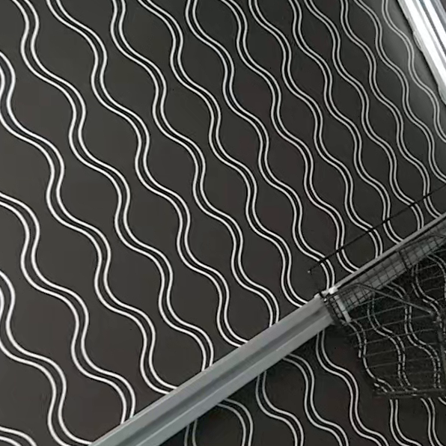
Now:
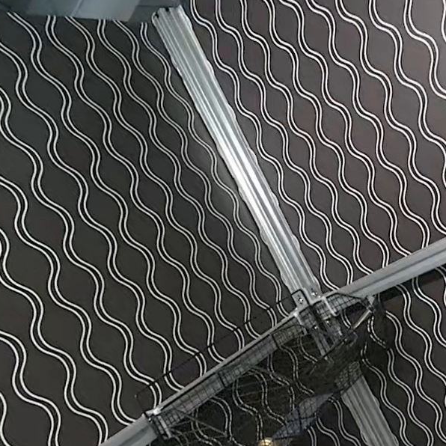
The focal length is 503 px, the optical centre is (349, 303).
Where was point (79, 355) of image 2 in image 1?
[245, 221]
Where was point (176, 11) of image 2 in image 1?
out of view
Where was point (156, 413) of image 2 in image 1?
[332, 293]
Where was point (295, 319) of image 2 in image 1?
out of view
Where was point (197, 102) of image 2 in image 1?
out of view
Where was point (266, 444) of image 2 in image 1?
out of view
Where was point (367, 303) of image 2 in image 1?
out of view
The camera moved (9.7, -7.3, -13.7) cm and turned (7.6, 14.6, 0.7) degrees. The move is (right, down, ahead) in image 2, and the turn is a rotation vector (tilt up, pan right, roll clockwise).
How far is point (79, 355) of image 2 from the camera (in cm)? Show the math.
Match in image 1: (245, 221)
Lens distortion: small, but non-square pixels can throw off triangulation
Estimated depth ~ 63.6 cm
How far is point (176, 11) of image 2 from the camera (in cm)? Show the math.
Match in image 1: out of view, so can't triangulate
Estimated depth ~ 87.2 cm
